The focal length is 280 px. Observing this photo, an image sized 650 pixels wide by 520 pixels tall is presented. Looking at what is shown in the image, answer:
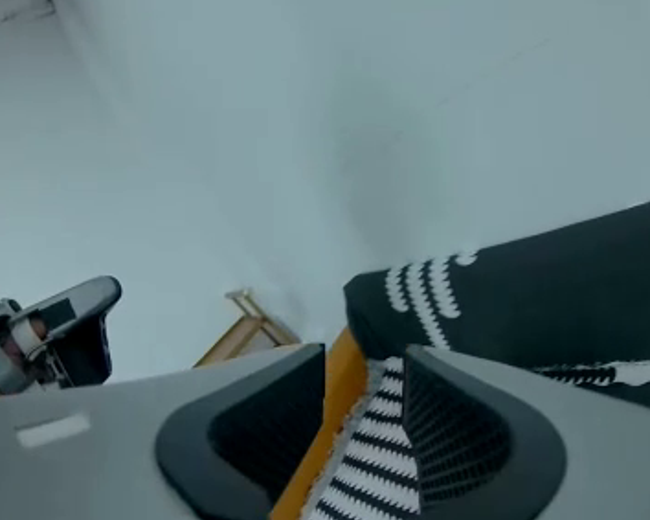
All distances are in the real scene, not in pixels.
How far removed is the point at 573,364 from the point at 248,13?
103.0 cm

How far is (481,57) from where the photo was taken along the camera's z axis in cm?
30.6

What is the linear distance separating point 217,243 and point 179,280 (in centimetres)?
24.2

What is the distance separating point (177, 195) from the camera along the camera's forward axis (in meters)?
1.227

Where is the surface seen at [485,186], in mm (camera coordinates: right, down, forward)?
(292, -130, 441)

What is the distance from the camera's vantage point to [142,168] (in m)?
1.145

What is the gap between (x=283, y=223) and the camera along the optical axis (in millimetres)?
888

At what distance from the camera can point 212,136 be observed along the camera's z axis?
82.1 cm

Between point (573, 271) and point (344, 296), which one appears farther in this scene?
point (344, 296)

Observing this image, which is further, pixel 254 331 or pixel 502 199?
pixel 254 331

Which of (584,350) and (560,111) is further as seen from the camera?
(584,350)

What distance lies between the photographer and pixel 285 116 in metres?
0.603

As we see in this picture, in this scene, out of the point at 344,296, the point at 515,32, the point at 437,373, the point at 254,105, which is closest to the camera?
the point at 437,373

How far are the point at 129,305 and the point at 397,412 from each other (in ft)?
3.581

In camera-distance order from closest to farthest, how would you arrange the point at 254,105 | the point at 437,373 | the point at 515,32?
1. the point at 437,373
2. the point at 515,32
3. the point at 254,105

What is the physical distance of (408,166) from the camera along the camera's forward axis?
0.509 meters

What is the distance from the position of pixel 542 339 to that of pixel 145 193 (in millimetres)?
1504

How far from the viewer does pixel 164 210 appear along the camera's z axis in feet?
3.906

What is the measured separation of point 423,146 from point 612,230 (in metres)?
0.372

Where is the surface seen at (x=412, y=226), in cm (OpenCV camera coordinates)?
(19.8, -7.3, 60.6)

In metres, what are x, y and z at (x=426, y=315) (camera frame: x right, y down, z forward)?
(0.243, 0.138, 0.643)

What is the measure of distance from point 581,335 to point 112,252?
1.540 metres

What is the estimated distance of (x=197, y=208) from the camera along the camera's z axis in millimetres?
1258
